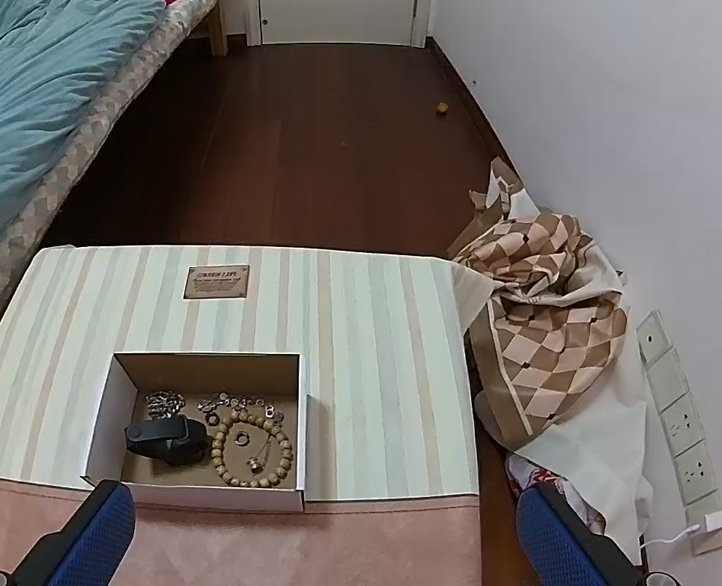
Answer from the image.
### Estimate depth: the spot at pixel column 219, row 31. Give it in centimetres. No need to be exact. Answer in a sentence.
From where the picture was taken, the spot at pixel column 219, row 31 is about 199cm away.

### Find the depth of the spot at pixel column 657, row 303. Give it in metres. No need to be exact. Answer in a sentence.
In camera coordinates, the spot at pixel column 657, row 303 has a depth of 0.73m.

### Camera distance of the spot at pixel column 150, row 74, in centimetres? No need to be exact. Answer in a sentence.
The spot at pixel column 150, row 74 has a depth from the camera of 108cm.

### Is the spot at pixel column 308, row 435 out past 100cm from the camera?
no

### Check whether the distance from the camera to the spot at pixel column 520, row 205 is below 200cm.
yes

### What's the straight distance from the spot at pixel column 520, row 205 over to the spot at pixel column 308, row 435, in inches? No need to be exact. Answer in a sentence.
The spot at pixel column 520, row 205 and the spot at pixel column 308, row 435 sit about 32in from each other.

